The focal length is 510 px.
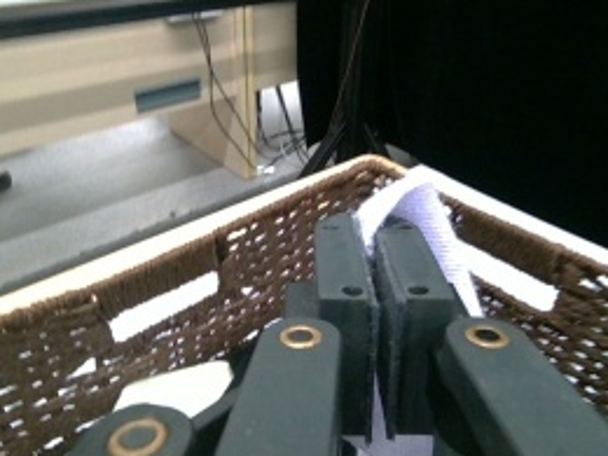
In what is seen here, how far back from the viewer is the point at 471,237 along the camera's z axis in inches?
13.97

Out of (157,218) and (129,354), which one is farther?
(157,218)

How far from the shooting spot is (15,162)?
192.9 cm

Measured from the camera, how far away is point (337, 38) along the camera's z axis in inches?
59.65

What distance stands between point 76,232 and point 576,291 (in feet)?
5.010

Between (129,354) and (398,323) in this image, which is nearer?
(398,323)

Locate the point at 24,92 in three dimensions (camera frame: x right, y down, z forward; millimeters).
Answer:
(-708, -344, 1287)

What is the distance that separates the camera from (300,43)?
1.524m

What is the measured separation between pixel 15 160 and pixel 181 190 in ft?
2.310

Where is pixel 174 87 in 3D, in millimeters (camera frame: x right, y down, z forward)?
(-392, -424, 1537)

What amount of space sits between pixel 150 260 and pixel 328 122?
4.664 feet

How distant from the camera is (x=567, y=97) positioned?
121.0cm

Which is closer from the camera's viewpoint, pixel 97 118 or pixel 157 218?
pixel 97 118

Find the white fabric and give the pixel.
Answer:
[424,216]

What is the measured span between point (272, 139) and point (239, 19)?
0.487 m

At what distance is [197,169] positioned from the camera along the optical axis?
1.912 metres

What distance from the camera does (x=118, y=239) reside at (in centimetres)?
153.8

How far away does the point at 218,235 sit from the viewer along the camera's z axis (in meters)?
0.335
